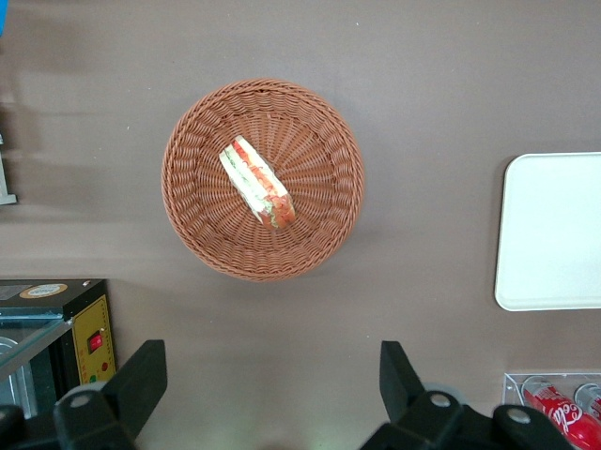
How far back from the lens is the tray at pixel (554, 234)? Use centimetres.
60.1 centimetres
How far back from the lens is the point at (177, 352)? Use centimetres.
64.3 centimetres
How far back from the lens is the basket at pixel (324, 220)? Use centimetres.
57.7 centimetres
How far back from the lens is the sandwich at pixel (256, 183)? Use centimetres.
47.7 centimetres
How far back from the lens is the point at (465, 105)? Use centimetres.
55.9 centimetres
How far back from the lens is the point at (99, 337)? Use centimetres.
58.4 centimetres
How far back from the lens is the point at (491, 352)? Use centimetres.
64.7 centimetres
